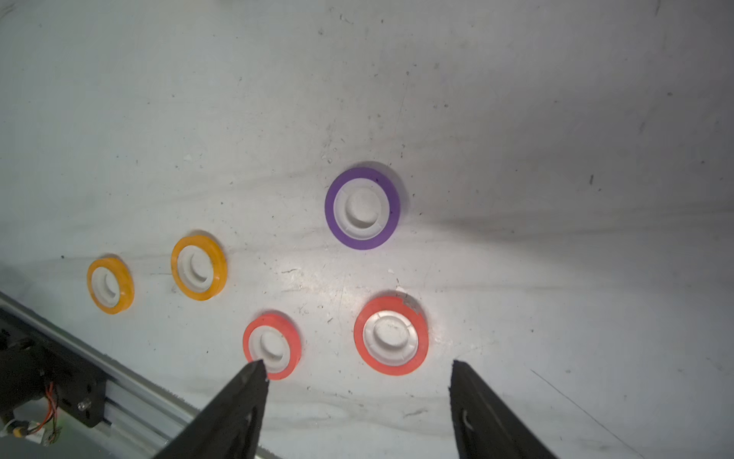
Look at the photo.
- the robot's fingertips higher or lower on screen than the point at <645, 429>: higher
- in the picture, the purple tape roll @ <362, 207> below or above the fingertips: above
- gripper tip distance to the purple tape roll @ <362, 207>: 0.111 meters
